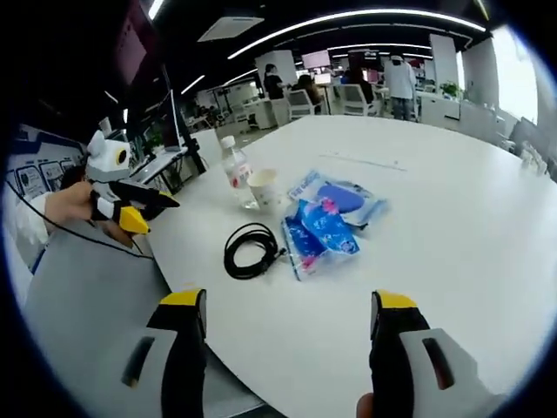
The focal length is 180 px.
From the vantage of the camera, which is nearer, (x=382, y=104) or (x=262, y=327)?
(x=262, y=327)

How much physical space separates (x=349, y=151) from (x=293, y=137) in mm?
334

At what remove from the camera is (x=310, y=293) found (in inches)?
9.76

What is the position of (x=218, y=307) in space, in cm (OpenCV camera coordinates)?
(-11.2, 15.6, 25.6)

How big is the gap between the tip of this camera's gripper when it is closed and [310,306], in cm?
13.1

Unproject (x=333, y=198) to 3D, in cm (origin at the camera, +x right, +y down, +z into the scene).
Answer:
(9.8, -2.8, 38.4)

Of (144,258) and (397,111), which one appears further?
(397,111)

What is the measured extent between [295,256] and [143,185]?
307 millimetres

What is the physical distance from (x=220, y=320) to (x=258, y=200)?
0.25m

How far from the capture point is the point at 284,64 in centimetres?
462.7

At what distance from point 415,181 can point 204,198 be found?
24.16 inches

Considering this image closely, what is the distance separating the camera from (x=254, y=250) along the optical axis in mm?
337

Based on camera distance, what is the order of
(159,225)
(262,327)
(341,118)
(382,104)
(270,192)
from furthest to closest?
(382,104), (341,118), (159,225), (270,192), (262,327)

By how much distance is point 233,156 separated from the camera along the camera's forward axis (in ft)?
1.21

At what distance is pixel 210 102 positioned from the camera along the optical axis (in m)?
4.88

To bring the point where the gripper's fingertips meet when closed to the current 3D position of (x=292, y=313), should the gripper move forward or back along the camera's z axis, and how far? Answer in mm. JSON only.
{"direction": "forward", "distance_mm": 102}

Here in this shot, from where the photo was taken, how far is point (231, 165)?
375 millimetres

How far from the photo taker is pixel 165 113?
0.55 meters

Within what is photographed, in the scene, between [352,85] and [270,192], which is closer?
[270,192]

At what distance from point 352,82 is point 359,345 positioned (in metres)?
2.95

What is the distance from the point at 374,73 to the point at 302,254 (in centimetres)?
345.2

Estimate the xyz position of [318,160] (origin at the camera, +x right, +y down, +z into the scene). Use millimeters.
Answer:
(100, -164, 565)

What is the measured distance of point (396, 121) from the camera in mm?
775

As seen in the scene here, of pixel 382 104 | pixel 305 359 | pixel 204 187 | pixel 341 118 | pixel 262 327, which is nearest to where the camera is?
pixel 305 359

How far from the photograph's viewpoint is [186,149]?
0.60 m

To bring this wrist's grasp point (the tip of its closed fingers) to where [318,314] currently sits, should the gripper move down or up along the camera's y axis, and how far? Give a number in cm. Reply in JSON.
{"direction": "down", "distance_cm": 8.4}

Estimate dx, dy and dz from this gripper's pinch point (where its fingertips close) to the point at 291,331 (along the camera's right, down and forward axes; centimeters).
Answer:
(-0.7, 10.4, 8.1)
